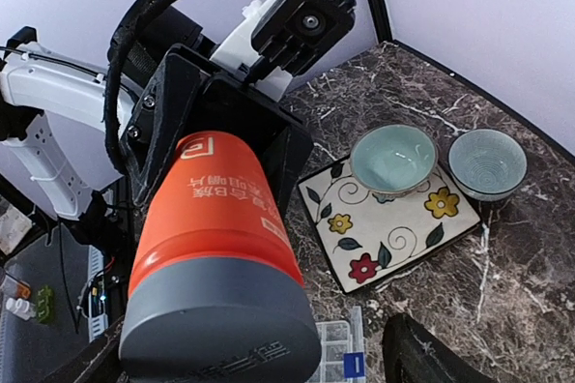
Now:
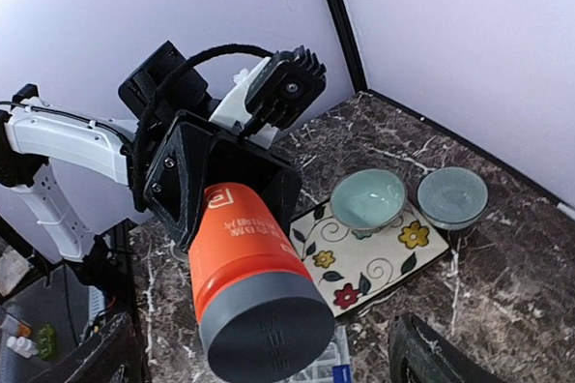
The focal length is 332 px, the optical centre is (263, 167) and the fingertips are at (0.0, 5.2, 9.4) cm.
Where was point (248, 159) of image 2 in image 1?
[251, 108]
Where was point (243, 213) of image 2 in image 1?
[219, 168]
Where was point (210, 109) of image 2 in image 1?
[212, 50]
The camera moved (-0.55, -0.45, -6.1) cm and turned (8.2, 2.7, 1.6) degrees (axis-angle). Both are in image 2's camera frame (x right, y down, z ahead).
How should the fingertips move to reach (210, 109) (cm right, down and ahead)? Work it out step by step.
Same point in image 1: (212, 50)
Lens distortion: too large to triangulate
Estimated depth ≈ 31.2 cm
Right of the camera = (x - centre x) · depth / focal length = (210 - 263) · 31.2 / 332 = -5.0 cm
Down from the camera = (y - centre y) · depth / focal length = (109 - 167) · 31.2 / 332 = -5.5 cm
From the fingertips = (right, down, depth) - fingertips = (-5.0, -5.5, 31.2) - (0.0, 5.2, 9.4) = (-5.0, -10.7, 21.8) cm
Between the fingers? no
